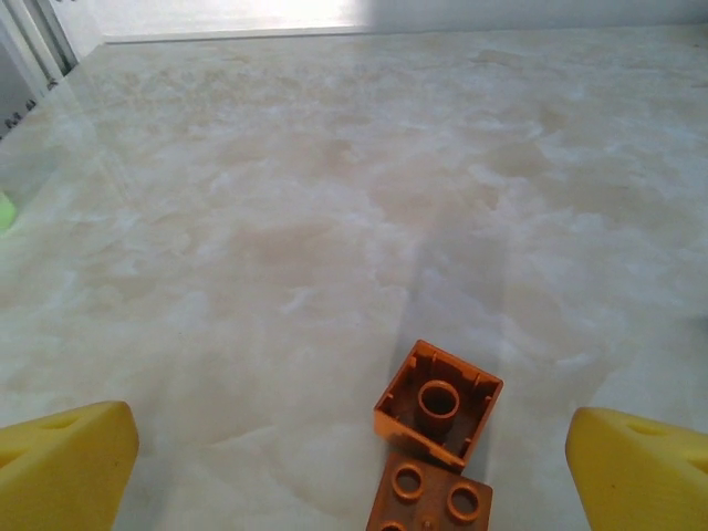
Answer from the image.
Q: Where along the depth axis is the surface at column 290, row 394, counting from the camera?
A) 16.8 centimetres
B) 11.5 centimetres
A: A)
Q: Where along the depth axis is the surface at column 241, row 195, counting from the camera?
A) 41.2 centimetres
B) 25.1 centimetres
A: B)
Q: Where along the depth axis is the surface at column 394, row 487, counting from the camera?
A) 12.2 centimetres
B) 7.2 centimetres
A: A)
Q: Where along the depth axis is the surface at column 602, row 52, counting from the camera?
A) 71.7 centimetres
B) 35.2 centimetres
C) 297.9 centimetres
D) 146.2 centimetres
A: B)
Q: Where along the depth axis is the surface at column 648, row 94, counting from the camera?
A) 30.4 centimetres
B) 14.3 centimetres
A: A)
Q: Where along the depth axis is the surface at column 406, row 283, counting from the camera?
A) 10.7 centimetres
B) 20.2 centimetres
A: B)
